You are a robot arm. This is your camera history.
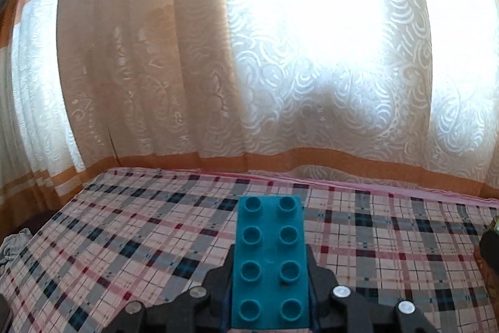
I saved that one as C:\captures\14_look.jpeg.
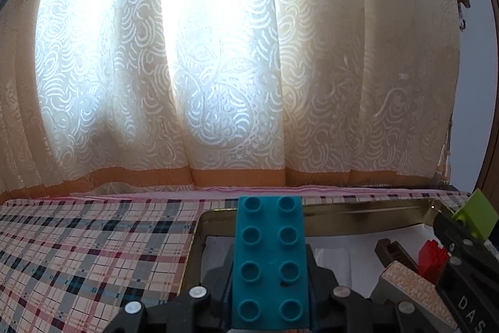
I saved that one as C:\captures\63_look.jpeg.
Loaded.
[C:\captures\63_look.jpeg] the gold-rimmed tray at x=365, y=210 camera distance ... 9 inches
